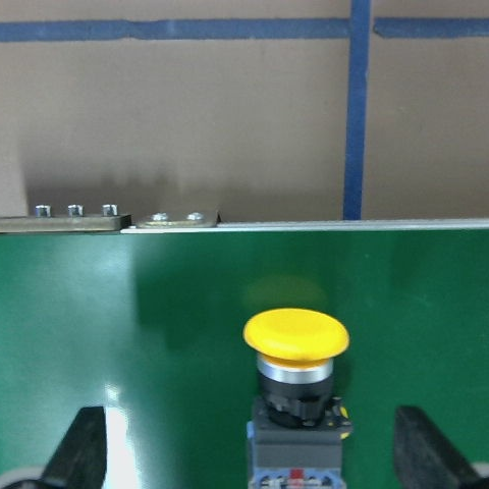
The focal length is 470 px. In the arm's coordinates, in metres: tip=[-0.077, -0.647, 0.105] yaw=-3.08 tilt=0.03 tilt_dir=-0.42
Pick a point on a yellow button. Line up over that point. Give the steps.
Yellow button: at (304, 336)
Spot straight below the gripper: (249, 368)
Offset right in the picture ~ 0.021 m
Offset up in the picture ~ 0.019 m
Picture right, in the arm's axes = (cos(yaw), sin(yaw)) = (cos(-3.08), sin(-3.08)) = (-0.998, -0.062)
Picture up, in the arm's axes = (-sin(yaw), cos(yaw)) = (0.062, -0.998)
Move = offset right * picture right + offset up * picture up = 0.021 * (-0.998, -0.062) + 0.019 * (0.062, -0.998) = (-0.020, -0.020) m
Target = tip + move = (-0.077, -0.647) + (-0.020, -0.020) = (-0.097, -0.667) m
Distance to move = sqrt((-0.020)**2 + (-0.020)**2) = 0.028 m
Lined up already (within 0.02 m)? 0.028 >= 0.02, so no
